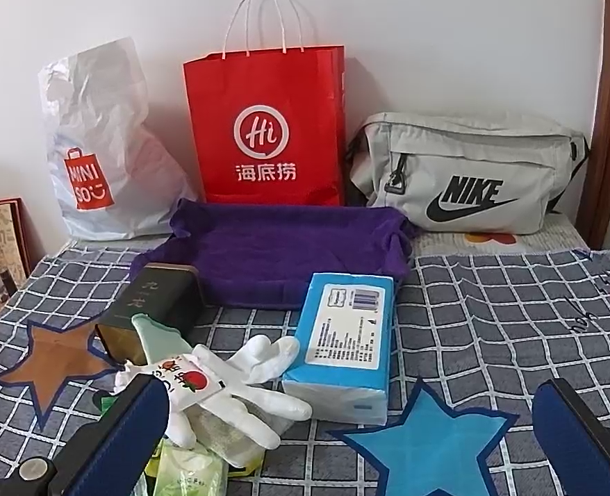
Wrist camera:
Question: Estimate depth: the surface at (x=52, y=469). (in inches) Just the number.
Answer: 2.6

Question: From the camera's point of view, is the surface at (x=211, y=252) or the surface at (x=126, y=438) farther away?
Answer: surface at (x=211, y=252)

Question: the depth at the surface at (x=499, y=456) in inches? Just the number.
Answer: 12.0

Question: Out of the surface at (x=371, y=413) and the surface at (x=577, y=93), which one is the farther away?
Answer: surface at (x=577, y=93)

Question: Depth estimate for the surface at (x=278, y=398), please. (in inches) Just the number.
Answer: 12.7

